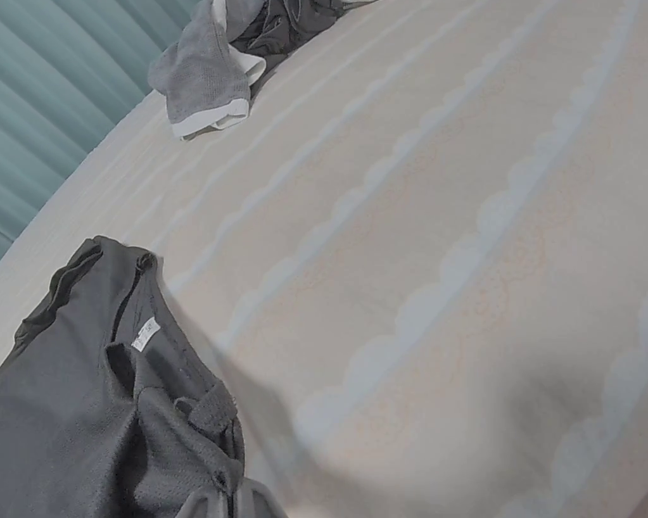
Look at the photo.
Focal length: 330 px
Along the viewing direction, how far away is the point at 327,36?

17.2 in.

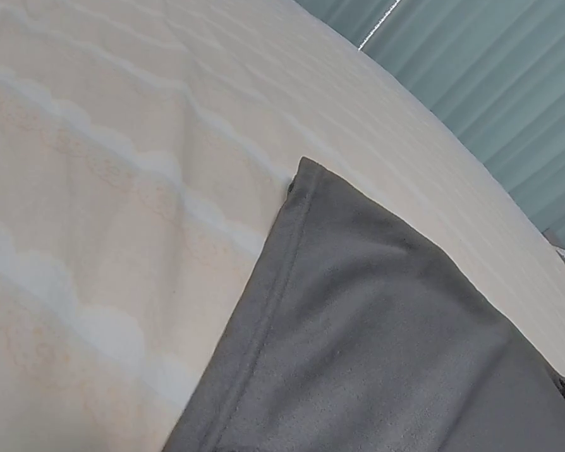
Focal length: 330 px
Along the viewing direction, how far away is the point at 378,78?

32.8 in.

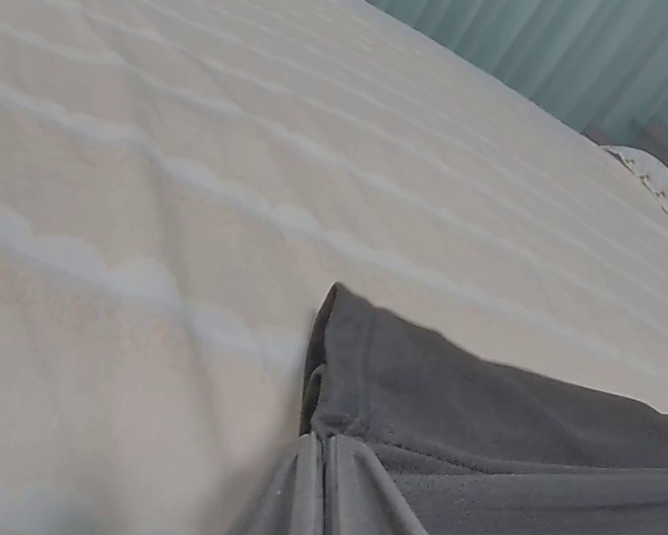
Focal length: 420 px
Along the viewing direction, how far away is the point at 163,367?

4.9 in.

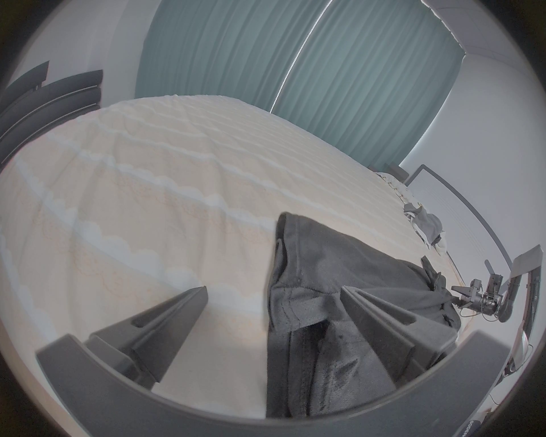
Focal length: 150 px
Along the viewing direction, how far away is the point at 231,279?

3.8 in.

